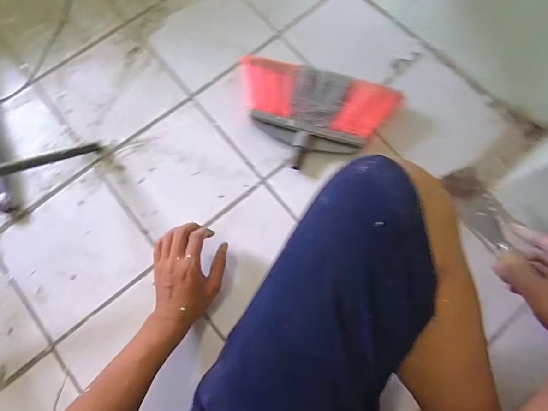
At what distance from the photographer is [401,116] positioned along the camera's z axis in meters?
0.598

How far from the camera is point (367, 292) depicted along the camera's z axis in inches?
11.43

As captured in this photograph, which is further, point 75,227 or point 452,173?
point 75,227

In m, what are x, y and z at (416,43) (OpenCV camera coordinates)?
(0.270, -0.308, 0.659)

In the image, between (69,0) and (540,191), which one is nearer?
(540,191)

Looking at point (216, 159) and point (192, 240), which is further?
point (216, 159)

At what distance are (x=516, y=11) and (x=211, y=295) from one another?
0.629m

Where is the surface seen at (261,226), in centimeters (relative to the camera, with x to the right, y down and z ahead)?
(-2.1, 3.6, 58.2)

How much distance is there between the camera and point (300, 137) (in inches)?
23.50

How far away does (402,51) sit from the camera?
0.671 meters

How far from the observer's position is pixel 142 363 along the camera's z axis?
41.9cm

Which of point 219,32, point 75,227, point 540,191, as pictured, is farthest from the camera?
point 219,32

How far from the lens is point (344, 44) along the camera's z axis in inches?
26.87

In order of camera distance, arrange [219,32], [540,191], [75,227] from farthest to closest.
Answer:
[219,32]
[75,227]
[540,191]

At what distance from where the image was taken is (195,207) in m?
0.600

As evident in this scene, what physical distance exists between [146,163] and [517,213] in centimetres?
60.4

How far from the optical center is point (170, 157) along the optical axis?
0.617 m

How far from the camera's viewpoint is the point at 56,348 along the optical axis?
539mm

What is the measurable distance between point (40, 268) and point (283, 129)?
475 mm

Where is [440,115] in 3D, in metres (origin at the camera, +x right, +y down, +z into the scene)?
(0.321, -0.173, 0.668)

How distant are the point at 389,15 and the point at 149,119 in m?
0.504

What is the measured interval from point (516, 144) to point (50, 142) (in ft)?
2.710
